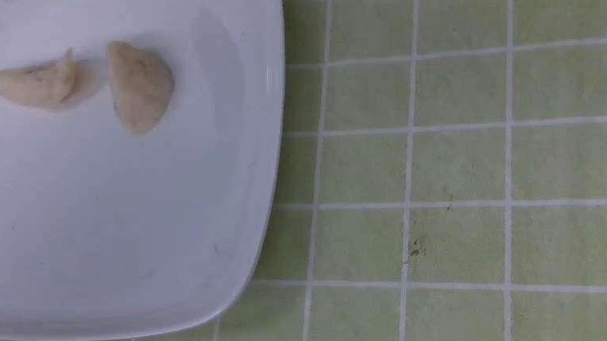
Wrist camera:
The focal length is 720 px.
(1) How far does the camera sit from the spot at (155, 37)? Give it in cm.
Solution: About 43 cm.
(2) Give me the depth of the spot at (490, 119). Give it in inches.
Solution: About 14 in.
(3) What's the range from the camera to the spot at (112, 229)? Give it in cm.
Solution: About 40 cm.
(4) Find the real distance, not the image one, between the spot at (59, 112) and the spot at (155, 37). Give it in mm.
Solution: About 72 mm.
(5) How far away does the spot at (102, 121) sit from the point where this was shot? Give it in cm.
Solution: About 42 cm.
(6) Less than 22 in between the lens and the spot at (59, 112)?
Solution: Yes.
